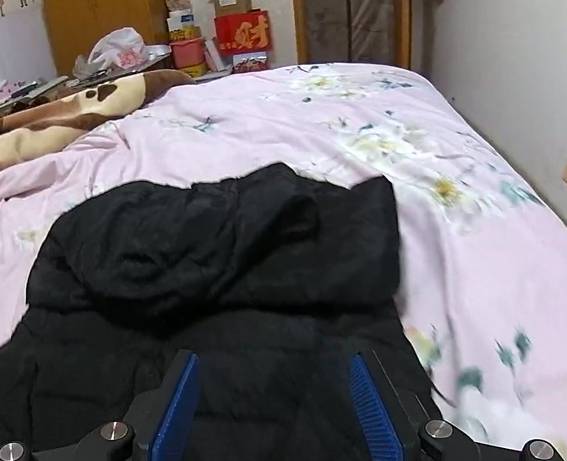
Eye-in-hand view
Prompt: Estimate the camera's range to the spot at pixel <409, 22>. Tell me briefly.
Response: 1847mm or so.

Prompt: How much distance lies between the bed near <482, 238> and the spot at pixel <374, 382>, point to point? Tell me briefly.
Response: Straight line: 387mm.

